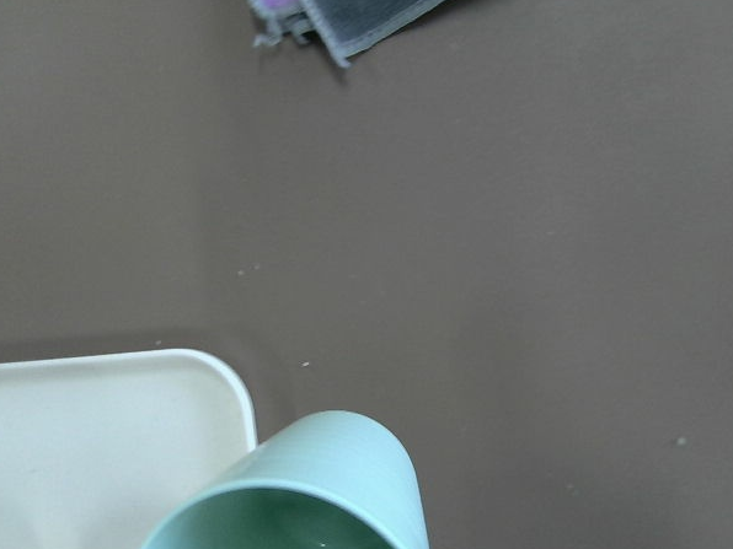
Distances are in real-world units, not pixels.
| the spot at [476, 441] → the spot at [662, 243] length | 11.5 cm |
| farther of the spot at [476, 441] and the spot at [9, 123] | the spot at [9, 123] |
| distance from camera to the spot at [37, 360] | 29.7 cm |
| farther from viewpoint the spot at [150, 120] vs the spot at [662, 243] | the spot at [150, 120] |
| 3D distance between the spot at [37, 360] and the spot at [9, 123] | 12.3 cm |
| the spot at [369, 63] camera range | 25.4 cm |
